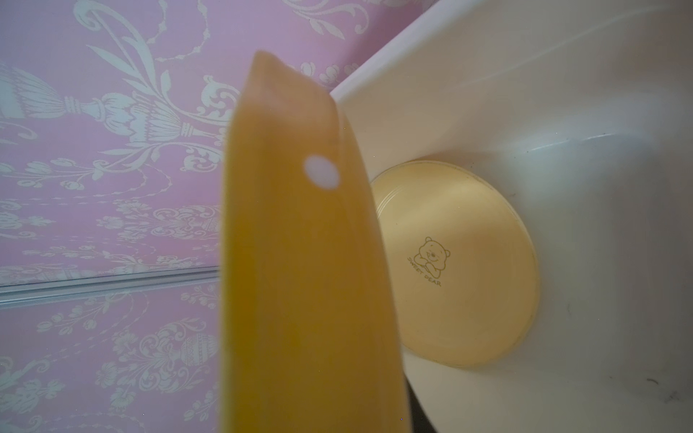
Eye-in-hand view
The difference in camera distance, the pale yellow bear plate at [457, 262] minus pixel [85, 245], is -10in.
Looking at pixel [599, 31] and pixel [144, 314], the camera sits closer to pixel [599, 31].
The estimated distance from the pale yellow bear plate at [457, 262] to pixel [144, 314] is 33in.
